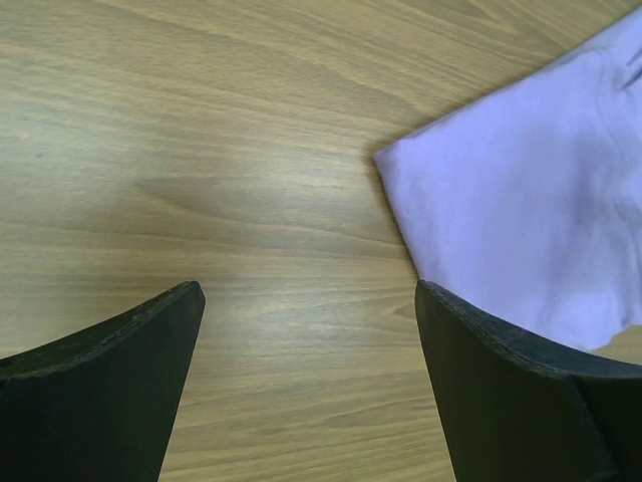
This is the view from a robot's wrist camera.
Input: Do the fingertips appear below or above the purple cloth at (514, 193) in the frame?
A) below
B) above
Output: A
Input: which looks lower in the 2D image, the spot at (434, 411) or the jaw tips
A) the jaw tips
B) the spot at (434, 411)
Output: B
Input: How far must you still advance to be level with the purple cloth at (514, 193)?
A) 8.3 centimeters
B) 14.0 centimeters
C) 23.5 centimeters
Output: B
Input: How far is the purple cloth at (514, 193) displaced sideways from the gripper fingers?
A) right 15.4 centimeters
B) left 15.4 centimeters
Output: A
